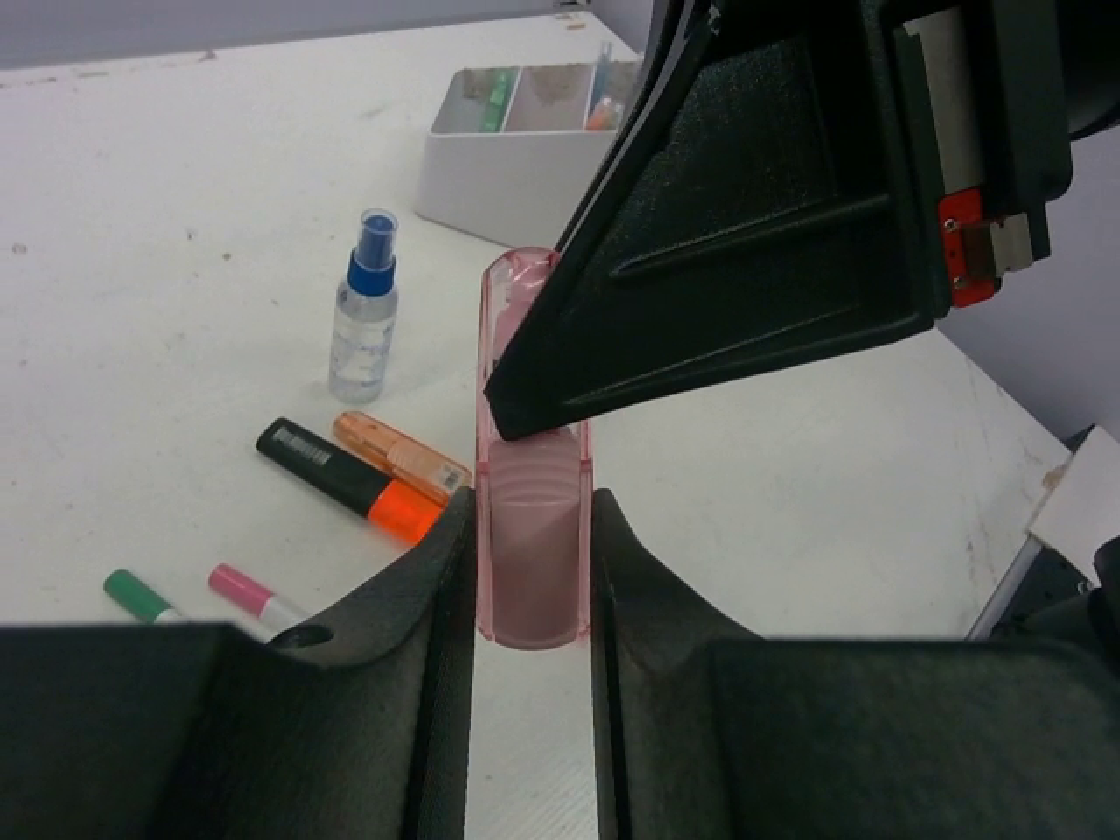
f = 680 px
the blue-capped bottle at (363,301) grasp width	1 in
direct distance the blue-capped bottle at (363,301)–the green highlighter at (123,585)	7 in
